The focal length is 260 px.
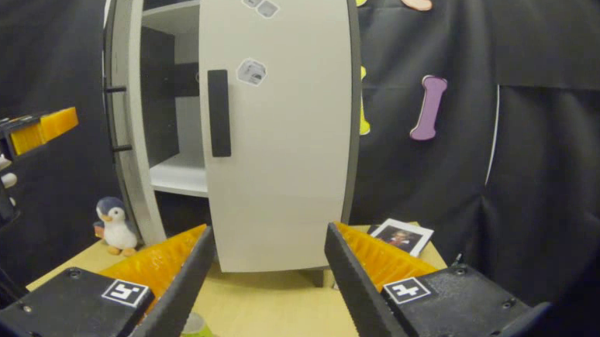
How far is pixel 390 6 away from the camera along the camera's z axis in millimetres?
778

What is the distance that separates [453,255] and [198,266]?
1.437 metres

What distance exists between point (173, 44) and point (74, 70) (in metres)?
0.524

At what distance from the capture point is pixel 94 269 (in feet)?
1.665

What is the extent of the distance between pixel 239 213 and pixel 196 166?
25.3cm

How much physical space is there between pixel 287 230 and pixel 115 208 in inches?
20.45

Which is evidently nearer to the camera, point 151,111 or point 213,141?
point 213,141

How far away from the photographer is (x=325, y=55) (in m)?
0.364

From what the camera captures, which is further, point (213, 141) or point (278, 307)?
point (278, 307)

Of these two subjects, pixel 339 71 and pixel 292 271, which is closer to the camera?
pixel 339 71

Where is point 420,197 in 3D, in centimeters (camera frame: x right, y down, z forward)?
(56.2, 17.2, 105.9)

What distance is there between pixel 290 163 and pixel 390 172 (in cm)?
73.3

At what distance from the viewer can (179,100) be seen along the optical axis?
0.656 meters

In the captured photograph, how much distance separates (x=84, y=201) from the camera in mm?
780

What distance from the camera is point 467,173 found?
38.04 inches

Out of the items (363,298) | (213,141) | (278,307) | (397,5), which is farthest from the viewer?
(397,5)

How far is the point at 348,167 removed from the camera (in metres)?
0.451

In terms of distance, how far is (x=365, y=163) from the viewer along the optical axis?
1027mm

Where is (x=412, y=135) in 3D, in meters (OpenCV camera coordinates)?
(0.475, -0.135, 0.959)

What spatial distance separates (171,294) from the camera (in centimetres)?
7.7

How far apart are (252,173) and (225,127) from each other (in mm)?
104

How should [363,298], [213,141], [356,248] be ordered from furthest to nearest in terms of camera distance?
[213,141]
[356,248]
[363,298]

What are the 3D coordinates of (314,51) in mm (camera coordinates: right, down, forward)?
(29, -210, 359)
